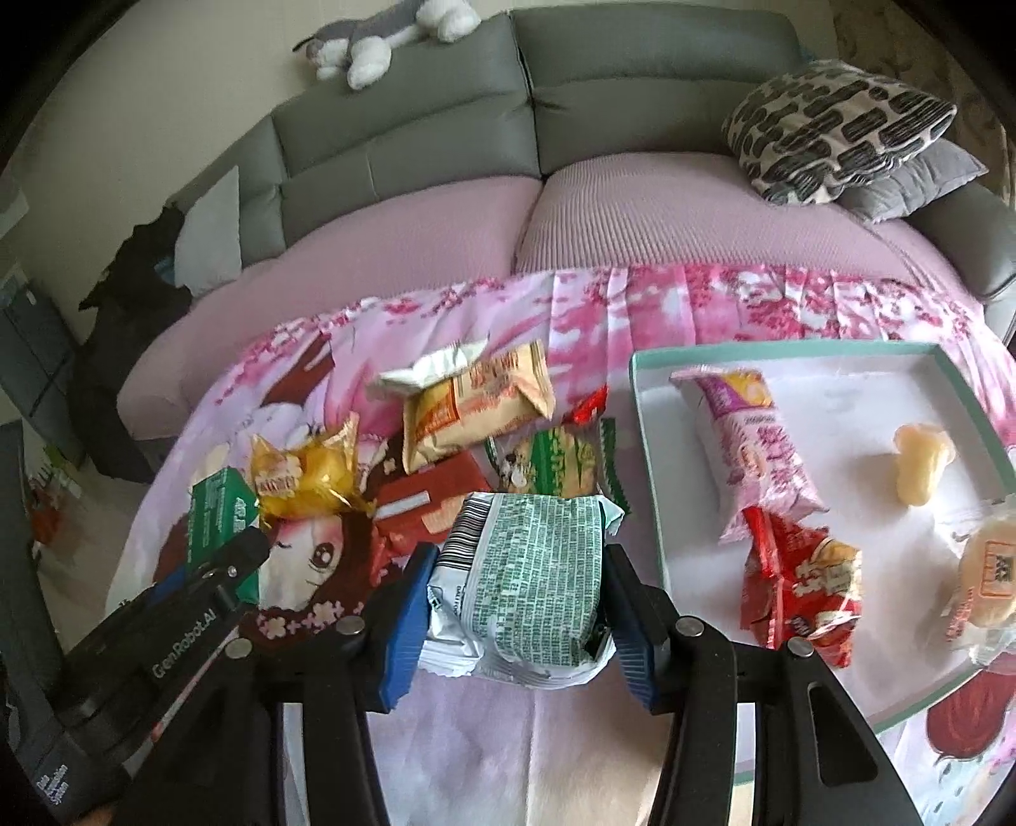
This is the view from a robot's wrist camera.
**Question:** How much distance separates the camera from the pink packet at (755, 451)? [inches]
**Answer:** About 6.2 inches

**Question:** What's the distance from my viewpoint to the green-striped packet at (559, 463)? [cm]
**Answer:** About 20.0 centimeters

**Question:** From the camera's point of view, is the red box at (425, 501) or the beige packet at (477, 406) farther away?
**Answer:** The beige packet

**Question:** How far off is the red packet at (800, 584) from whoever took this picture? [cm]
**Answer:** About 11.4 centimeters

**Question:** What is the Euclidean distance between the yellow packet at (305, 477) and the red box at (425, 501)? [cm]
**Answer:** About 8.7 centimeters

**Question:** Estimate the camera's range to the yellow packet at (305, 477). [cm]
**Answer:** About 21.4 centimeters

